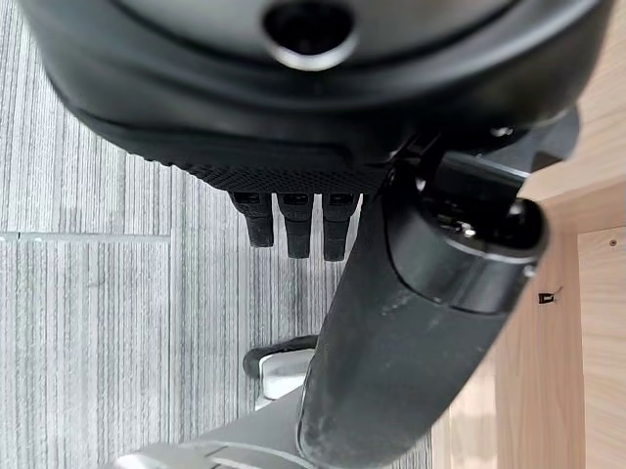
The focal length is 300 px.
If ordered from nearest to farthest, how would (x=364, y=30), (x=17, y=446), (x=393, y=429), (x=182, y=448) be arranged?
(x=364, y=30) → (x=393, y=429) → (x=182, y=448) → (x=17, y=446)

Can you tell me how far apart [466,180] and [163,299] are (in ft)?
1.85

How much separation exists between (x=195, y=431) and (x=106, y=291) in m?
0.28

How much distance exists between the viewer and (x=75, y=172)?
1.616ft

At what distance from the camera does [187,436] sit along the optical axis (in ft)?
1.68

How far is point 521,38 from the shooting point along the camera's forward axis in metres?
0.04

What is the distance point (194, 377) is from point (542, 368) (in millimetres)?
657

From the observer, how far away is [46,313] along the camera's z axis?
1.554ft

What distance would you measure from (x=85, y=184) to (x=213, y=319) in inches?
12.24

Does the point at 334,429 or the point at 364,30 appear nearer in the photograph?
the point at 364,30

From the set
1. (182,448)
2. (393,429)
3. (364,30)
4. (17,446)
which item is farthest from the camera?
(17,446)

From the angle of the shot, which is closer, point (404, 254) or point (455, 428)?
point (404, 254)

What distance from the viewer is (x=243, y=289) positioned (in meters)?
0.54

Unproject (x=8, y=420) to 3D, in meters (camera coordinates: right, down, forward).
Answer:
(-0.503, 0.275, 0.454)

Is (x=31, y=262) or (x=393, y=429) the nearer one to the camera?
(x=393, y=429)

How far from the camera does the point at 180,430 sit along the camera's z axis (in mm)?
508

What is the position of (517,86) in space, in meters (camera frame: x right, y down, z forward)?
(0.028, -0.024, 0.044)

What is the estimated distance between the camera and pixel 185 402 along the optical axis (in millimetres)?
513

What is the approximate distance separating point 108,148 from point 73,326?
302mm

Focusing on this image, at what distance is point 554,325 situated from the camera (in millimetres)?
593

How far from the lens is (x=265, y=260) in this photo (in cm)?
55.6

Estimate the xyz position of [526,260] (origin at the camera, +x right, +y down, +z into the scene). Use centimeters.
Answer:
(3.1, 0.2, 4.7)

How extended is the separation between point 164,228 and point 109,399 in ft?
0.97
